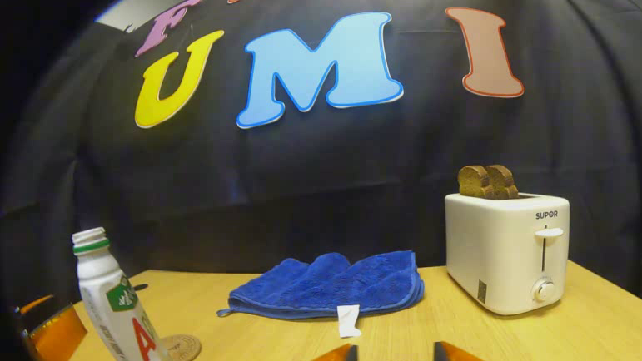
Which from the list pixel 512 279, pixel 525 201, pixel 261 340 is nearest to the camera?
pixel 512 279

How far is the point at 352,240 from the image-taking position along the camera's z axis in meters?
0.520

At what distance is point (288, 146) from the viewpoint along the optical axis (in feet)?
1.775

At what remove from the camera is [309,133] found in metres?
0.532

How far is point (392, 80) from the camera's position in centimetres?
49.5

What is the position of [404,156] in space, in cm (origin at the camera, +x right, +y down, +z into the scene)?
(15.7, -5.5, 49.5)

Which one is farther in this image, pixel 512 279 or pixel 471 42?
pixel 471 42

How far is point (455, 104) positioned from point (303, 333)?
538mm

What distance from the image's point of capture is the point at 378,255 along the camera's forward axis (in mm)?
441

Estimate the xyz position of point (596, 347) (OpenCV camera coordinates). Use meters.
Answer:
(0.267, 0.175, 0.096)

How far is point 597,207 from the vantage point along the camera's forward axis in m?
0.376

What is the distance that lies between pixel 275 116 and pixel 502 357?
1.934 feet

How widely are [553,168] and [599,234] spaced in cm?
24.8

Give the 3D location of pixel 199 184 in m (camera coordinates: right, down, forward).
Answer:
(-0.294, -0.005, 0.592)

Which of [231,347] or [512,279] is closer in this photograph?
[512,279]

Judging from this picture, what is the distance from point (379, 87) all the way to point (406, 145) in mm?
149

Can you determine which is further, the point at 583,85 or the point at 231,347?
the point at 583,85

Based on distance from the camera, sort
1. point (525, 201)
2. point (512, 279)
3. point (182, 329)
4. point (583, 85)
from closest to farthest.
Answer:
point (512, 279) → point (525, 201) → point (182, 329) → point (583, 85)

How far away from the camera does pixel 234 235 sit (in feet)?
1.905

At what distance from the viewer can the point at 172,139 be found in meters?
0.605

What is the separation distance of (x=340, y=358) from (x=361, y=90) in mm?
512

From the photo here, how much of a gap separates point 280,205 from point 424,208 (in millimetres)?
294

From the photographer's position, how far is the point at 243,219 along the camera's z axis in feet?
1.876
